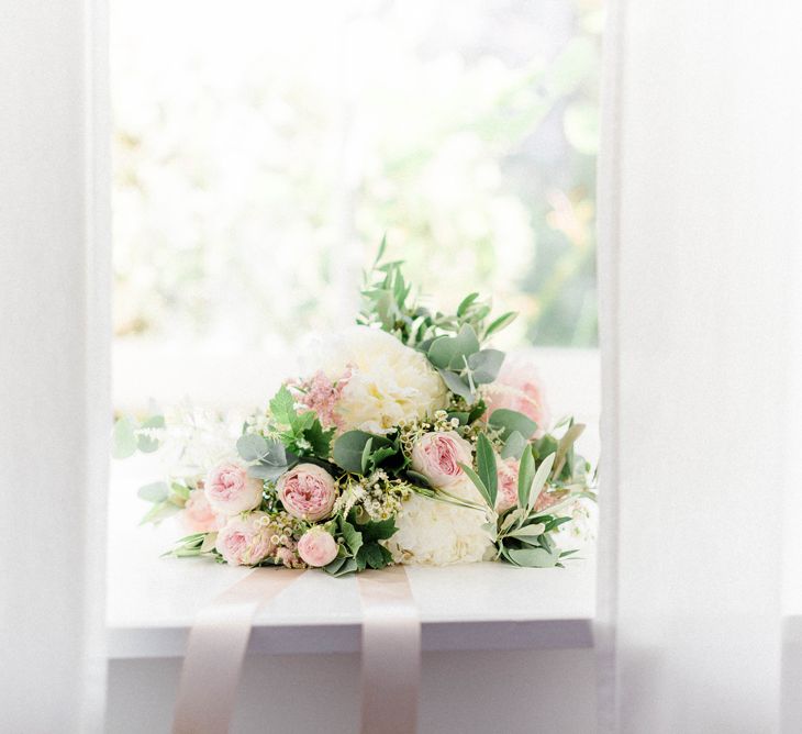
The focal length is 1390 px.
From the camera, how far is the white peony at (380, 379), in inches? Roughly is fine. 50 inches
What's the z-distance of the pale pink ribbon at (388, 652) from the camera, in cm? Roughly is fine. 110 centimeters
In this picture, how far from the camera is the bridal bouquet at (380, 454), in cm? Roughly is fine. 125 centimeters
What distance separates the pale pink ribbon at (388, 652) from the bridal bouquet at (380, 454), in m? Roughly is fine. 0.21 meters
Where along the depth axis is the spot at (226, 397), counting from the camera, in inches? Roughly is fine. 72 inches
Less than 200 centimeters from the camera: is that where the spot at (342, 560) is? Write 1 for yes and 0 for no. 1
